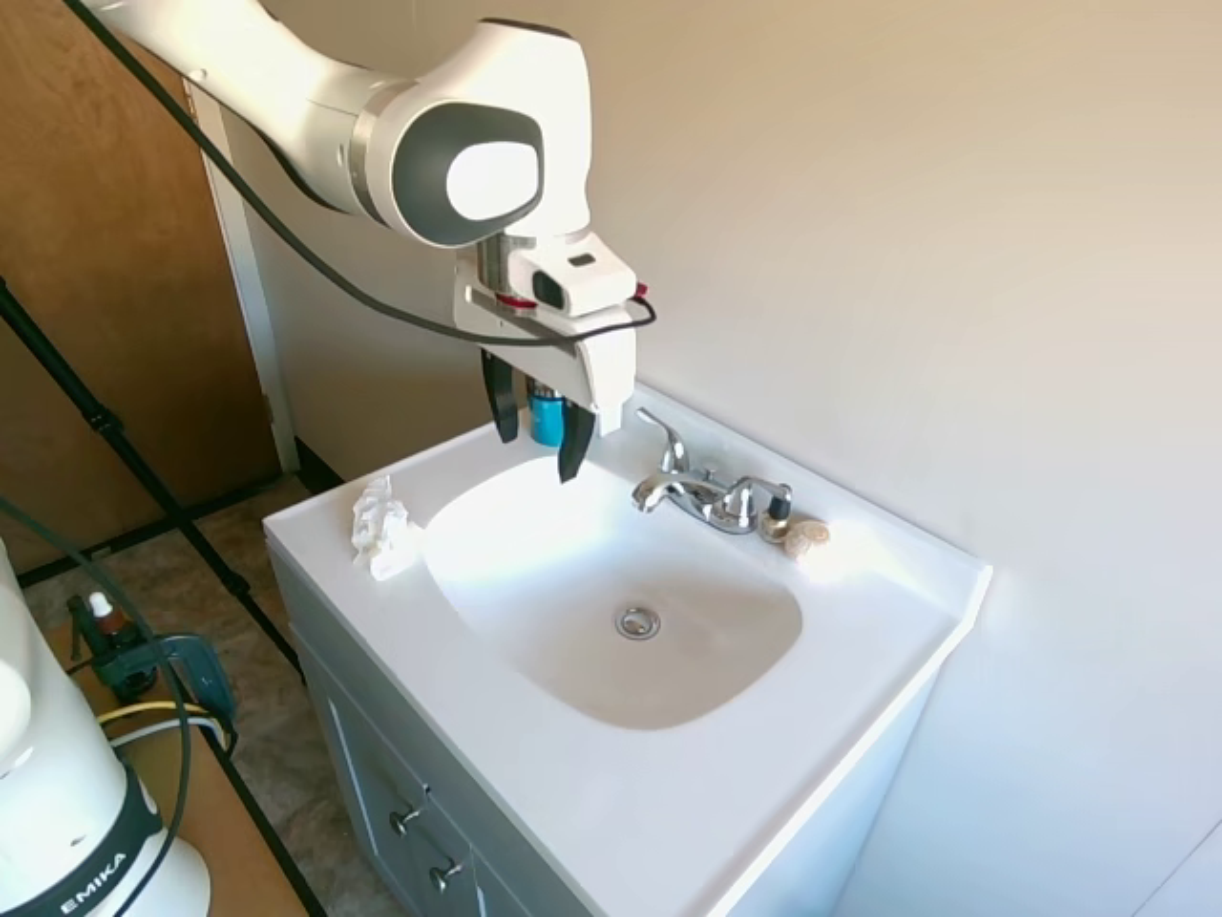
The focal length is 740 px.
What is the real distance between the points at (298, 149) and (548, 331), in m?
0.208
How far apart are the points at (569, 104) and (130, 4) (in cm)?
24.8
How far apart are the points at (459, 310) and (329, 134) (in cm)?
21.1
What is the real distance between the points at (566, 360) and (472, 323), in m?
0.126
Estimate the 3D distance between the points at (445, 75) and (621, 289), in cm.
17.7
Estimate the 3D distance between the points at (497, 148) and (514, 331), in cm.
18.2
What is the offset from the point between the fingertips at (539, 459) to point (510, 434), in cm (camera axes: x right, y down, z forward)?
-2.9, -2.3, 1.7
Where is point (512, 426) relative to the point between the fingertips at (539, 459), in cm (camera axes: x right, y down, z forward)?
-2.7, -3.1, 1.5
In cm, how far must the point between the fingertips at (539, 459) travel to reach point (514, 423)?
4.5
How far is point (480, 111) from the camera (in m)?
0.439
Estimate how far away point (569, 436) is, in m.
0.617
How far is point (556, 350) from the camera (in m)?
0.574
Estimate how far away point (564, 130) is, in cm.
49.6
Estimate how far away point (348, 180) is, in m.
0.466
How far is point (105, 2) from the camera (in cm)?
31.6
